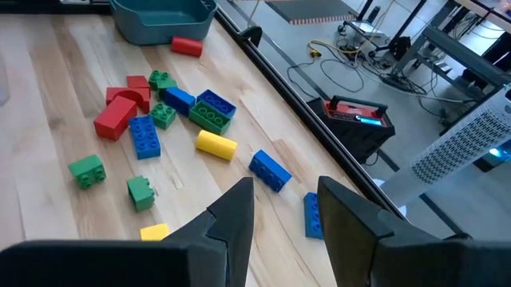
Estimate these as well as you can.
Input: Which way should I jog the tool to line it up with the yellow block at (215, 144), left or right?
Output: left
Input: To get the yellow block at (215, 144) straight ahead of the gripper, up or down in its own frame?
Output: down
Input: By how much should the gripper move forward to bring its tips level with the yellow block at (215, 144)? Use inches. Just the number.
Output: 11
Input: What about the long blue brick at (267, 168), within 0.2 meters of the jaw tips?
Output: No.
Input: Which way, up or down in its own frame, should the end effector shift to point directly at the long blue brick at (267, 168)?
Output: down
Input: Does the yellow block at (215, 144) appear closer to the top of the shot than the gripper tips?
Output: Yes.
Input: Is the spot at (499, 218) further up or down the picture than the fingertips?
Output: Down.
